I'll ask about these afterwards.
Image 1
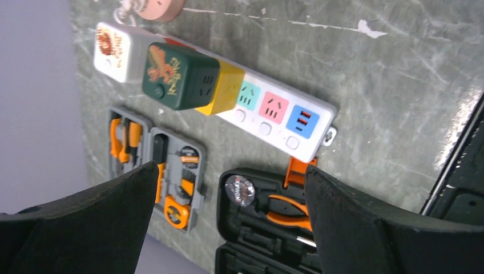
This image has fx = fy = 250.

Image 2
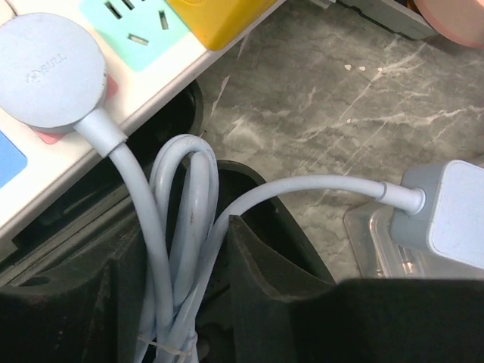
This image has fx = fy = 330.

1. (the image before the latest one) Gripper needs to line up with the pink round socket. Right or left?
left
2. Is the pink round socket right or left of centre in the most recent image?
right
